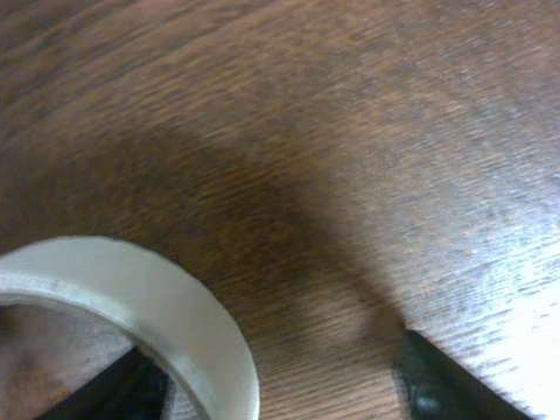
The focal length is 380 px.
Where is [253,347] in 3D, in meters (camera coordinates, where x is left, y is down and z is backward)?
(0.007, 0.037, -0.102)

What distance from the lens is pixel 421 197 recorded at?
8.9cm

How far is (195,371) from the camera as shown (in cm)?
7.4

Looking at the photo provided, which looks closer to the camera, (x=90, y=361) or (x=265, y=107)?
(x=265, y=107)

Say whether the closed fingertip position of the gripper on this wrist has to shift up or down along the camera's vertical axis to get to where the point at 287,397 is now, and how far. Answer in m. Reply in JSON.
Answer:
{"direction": "down", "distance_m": 0.018}

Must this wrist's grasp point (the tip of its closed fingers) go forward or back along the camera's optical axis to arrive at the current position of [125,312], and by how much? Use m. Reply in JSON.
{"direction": "back", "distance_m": 0.021}

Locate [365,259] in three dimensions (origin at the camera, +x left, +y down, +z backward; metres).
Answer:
(-0.021, 0.012, -0.094)

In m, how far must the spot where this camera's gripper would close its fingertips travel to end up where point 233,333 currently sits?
0.01

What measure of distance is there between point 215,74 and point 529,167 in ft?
0.25

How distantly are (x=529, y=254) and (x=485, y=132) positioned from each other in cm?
3.2

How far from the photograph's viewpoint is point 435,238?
9.1 centimetres

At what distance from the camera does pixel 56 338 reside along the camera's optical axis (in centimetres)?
10.9

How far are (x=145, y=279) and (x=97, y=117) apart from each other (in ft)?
0.14

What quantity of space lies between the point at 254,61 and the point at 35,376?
4.31 inches

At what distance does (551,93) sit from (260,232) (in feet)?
0.24

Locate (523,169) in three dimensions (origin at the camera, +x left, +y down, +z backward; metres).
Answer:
(-0.056, -0.009, -0.086)

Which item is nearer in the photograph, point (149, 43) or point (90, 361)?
point (149, 43)

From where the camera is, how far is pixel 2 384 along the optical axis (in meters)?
0.11

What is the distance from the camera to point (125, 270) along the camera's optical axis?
0.09 metres

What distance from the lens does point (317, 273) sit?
9.6 centimetres

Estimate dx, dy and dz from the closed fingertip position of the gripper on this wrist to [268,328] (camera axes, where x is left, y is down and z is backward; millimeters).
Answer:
(5, -3, -6)

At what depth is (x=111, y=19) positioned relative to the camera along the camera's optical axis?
88mm

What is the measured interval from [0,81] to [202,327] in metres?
0.08

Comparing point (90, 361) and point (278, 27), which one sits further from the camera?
point (90, 361)

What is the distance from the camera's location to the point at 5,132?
0.10 metres
